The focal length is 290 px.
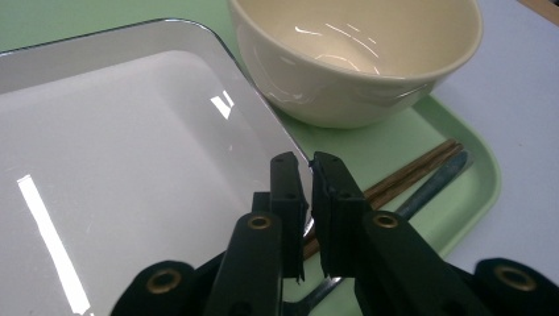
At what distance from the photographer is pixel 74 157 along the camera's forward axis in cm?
14.0

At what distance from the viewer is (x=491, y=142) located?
0.187 meters

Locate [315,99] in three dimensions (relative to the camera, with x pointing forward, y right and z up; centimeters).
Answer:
(12.2, 1.6, 2.5)

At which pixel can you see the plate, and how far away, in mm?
(124,163), 142 mm

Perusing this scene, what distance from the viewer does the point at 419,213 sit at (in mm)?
151

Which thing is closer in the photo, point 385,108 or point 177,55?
point 385,108

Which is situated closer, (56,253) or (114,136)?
(56,253)

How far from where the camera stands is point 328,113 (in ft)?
0.433

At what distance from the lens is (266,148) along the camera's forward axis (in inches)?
6.22

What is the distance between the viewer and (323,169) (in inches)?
3.60

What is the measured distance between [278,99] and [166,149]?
0.210ft

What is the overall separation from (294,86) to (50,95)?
0.136m

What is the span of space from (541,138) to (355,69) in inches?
5.37

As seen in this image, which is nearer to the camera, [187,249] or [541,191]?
[187,249]

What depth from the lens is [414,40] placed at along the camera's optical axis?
16.7 cm

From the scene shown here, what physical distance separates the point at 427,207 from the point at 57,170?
188 mm

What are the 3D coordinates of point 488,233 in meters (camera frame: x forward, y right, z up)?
(0.153, 0.113, -0.041)

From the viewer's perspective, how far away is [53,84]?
159mm
